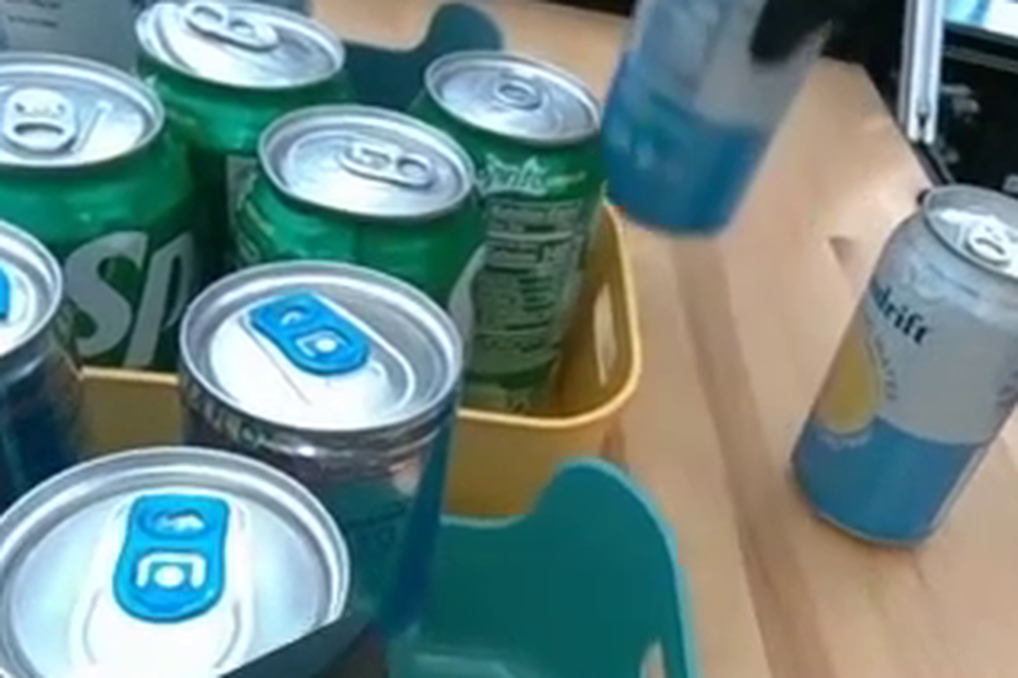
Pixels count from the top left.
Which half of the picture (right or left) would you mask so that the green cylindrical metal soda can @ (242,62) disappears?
Left.
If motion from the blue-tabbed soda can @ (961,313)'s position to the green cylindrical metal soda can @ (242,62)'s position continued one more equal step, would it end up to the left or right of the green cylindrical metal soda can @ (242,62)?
Left.
